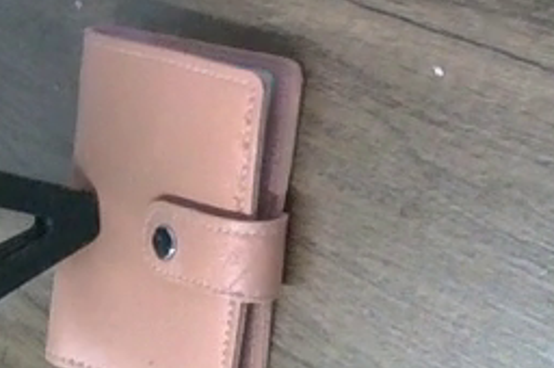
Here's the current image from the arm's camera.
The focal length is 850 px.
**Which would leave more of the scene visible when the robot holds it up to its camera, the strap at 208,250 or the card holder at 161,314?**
The strap.

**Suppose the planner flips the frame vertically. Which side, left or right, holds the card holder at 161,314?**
Left.

